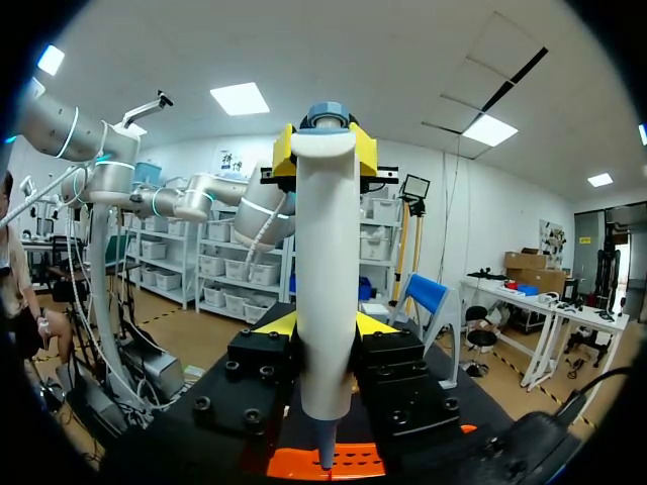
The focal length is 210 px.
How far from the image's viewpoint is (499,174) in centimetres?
267.0

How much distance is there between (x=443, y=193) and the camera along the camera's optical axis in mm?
2697

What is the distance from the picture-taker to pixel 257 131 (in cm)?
283.1

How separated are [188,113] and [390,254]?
3.352 metres

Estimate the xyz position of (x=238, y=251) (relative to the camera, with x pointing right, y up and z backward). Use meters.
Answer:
(-1.240, -0.213, -2.769)

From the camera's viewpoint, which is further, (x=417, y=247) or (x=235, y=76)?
(x=417, y=247)

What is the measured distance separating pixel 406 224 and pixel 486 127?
1636 millimetres

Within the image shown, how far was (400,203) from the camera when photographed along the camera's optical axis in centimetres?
219.7

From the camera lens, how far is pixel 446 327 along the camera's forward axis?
8.260ft

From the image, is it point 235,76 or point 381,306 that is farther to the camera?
point 235,76

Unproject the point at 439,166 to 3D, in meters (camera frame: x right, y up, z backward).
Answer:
(1.644, 1.025, -2.721)

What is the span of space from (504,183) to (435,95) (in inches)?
91.13

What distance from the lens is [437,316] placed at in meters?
0.387

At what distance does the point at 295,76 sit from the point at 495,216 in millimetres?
3424

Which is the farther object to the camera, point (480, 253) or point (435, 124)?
point (480, 253)

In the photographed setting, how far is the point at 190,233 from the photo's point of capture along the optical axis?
2457 mm

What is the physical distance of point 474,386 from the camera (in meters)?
0.347
